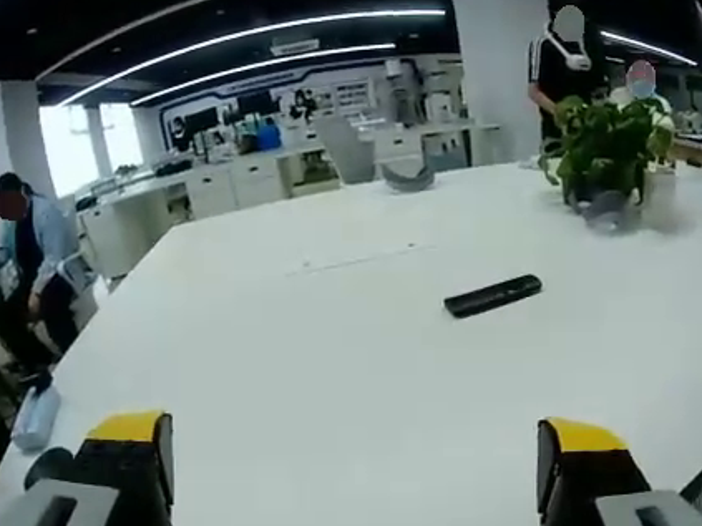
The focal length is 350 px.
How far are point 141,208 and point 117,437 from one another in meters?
3.486

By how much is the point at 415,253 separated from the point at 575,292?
0.995ft

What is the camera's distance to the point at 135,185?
114.84 inches

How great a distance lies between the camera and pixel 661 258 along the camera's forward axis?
17.80 inches

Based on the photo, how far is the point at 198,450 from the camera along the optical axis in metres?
0.304

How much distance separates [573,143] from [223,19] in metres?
4.319

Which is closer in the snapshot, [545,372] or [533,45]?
[545,372]

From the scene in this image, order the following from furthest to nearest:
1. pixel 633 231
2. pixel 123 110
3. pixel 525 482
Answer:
pixel 123 110 > pixel 633 231 > pixel 525 482

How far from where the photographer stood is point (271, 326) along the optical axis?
50.4cm

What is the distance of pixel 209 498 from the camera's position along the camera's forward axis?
9.82 inches

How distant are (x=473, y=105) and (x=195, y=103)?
14.375 ft

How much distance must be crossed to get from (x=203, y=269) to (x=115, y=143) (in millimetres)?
5343

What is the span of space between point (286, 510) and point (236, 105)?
18.522 feet

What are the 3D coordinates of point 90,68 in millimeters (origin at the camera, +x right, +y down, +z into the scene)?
(-3631, -2606, 3268)

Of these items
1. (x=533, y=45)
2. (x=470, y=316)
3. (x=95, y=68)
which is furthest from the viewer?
(x=95, y=68)

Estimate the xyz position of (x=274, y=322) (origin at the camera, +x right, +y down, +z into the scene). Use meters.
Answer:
(-0.114, 0.090, 0.513)

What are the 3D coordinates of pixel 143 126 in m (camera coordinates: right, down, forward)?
(-3.552, -2.262, 4.882)

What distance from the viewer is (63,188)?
341.4 centimetres

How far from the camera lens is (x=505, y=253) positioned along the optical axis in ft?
1.934

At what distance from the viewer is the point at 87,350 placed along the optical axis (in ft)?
1.599

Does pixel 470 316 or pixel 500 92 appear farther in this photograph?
pixel 500 92

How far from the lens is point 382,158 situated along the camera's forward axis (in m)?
2.737

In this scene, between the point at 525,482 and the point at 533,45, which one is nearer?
the point at 525,482
